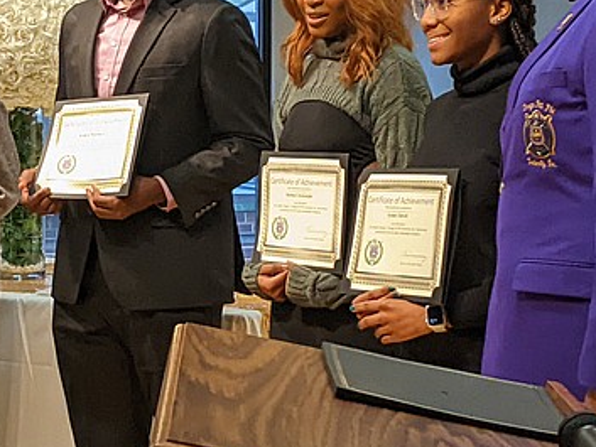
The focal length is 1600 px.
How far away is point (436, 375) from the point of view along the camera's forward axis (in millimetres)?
1541

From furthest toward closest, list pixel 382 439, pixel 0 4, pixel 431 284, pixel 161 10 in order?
pixel 0 4 → pixel 161 10 → pixel 431 284 → pixel 382 439

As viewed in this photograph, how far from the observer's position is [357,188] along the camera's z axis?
2.86 m

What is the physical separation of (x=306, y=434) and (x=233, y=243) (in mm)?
1998

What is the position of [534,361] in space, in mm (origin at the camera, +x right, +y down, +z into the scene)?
(298, 174, 2056)

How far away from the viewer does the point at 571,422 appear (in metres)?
1.36

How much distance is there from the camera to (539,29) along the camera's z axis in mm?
7452

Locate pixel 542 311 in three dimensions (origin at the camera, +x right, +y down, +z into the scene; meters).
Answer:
(0.31, 0.11, 2.05)

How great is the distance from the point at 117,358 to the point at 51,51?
932mm

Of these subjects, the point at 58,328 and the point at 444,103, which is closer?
the point at 444,103

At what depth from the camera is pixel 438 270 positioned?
2601 mm

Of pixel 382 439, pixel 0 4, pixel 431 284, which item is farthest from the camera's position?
pixel 0 4

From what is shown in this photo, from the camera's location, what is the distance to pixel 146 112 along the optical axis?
9.99ft

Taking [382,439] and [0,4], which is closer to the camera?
[382,439]

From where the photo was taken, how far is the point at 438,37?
8.82 feet

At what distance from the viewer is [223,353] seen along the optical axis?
5.11 ft

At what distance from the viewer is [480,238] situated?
2673 mm

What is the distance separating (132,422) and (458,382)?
1817 mm

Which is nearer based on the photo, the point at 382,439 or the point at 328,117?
the point at 382,439

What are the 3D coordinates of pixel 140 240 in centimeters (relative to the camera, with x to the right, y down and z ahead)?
(-30, 3, 309)

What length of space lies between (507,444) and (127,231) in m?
1.82

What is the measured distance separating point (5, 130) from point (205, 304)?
710mm

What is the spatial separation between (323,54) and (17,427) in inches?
49.8
